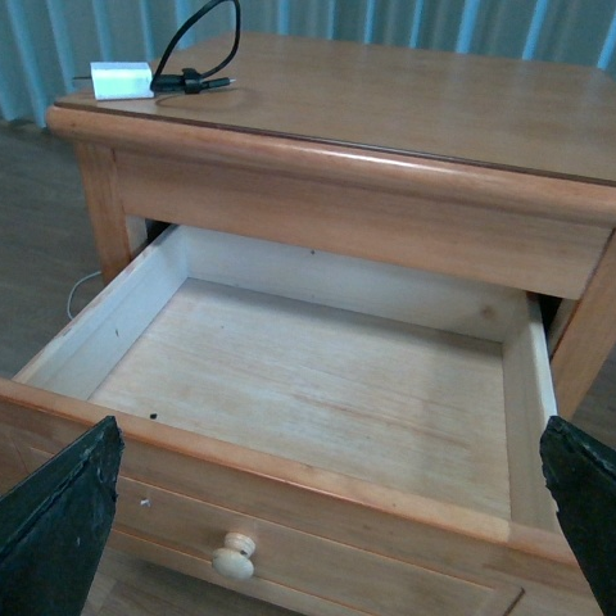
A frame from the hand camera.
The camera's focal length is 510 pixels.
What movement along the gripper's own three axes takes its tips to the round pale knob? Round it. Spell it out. Left three centimetres, down eighteen centimetres, forward nine centimetres.
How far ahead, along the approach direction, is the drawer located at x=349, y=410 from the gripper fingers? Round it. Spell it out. Twenty-five centimetres.
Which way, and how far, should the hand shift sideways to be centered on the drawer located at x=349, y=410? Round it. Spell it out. Right five centimetres.
